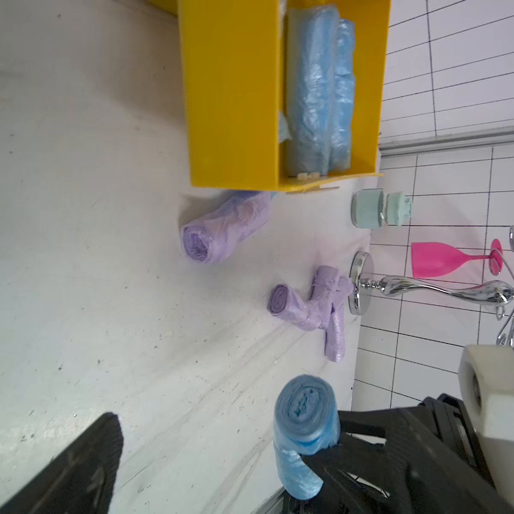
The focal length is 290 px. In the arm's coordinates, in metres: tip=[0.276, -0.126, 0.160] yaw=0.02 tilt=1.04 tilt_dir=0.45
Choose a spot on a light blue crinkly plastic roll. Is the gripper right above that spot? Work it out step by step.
Light blue crinkly plastic roll: at (306, 416)
Where the gripper would land: (47, 334)
Offset right in the picture ≈ 0.078 m
Offset up in the picture ≈ -0.045 m
Picture right, in the arm's axes = (cos(yaw), sin(yaw)) = (cos(0.02), sin(0.02)) = (1.000, 0.020)
Picture up, in the arm's axes = (-sin(yaw), cos(yaw)) = (-0.020, 1.000)
Move = offset right × picture right + offset up × picture up = 0.078 × (1.000, 0.020) + (-0.045) × (-0.020, 1.000) = (0.079, -0.043) m
New position = tip + move = (0.276, -0.126) + (0.079, -0.043) = (0.355, -0.169) m
Length of the move = √(0.079² + (-0.043)²) = 0.090 m
Lined up (within 0.02 m)? 0.090 ≥ 0.02, so no
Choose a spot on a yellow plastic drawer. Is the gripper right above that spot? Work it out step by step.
Yellow plastic drawer: at (231, 43)
Where the gripper would land: (47, 334)
Offset right in the picture ≈ 0.036 m
Offset up in the picture ≈ 0.134 m
Picture right, in the arm's axes = (cos(yaw), sin(yaw)) = (cos(0.02), sin(0.02)) = (1.000, 0.020)
Picture up, in the arm's axes = (-sin(yaw), cos(yaw)) = (-0.020, 1.000)
Move = offset right × picture right + offset up × picture up = 0.036 × (1.000, 0.020) + 0.134 × (-0.020, 1.000) = (0.033, 0.135) m
New position = tip + move = (0.276, -0.126) + (0.033, 0.135) = (0.309, 0.009) m
Length of the move = √(0.033² + 0.135²) = 0.139 m
Lined up (within 0.02 m)? 0.139 ≥ 0.02, so no
